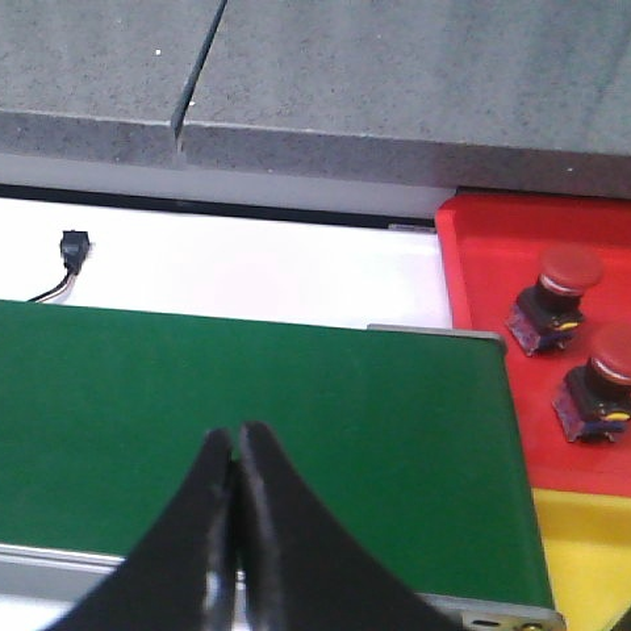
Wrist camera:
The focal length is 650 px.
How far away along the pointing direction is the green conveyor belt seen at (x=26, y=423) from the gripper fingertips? 19.9 cm.
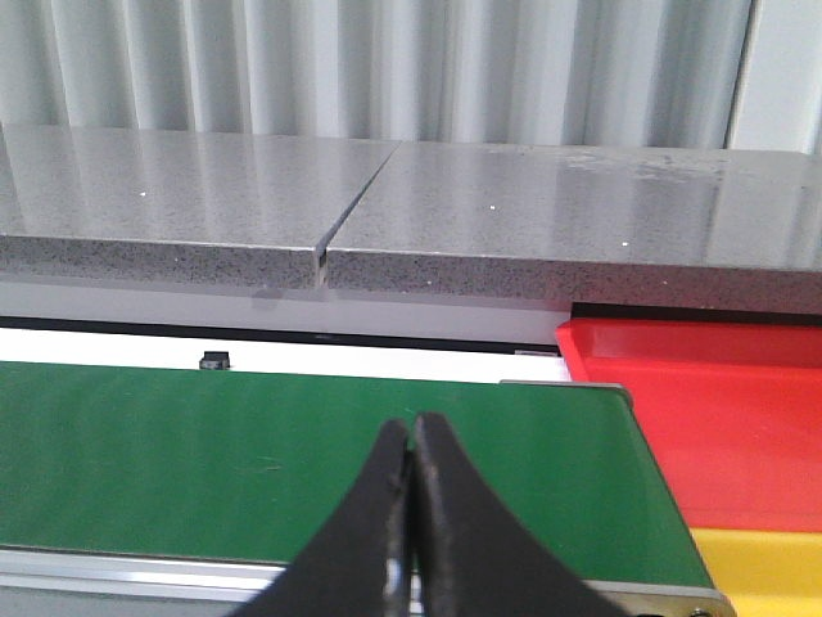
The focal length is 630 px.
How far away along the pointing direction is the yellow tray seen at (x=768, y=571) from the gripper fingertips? 15.8 cm.
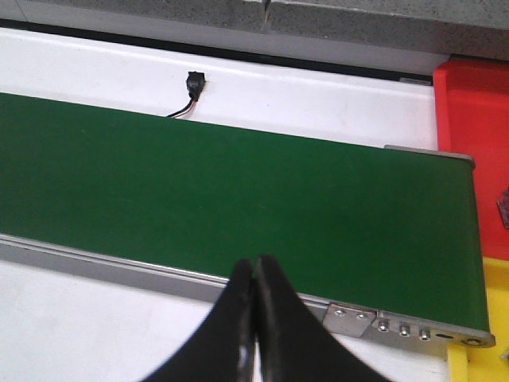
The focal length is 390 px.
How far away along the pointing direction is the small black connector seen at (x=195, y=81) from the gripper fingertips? 41.0 cm.
